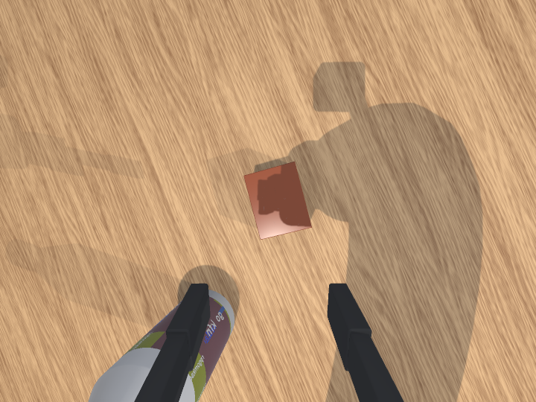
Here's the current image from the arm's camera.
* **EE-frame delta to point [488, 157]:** 21 cm to the right; 5 cm up; 15 cm forward
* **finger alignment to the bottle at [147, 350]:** 8 cm to the left; 8 cm down
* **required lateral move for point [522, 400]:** right
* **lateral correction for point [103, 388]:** 10 cm to the left
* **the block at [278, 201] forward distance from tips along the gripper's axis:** 12 cm
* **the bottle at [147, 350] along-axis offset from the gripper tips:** 5 cm
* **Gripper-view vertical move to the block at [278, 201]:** up
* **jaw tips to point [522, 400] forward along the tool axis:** 9 cm
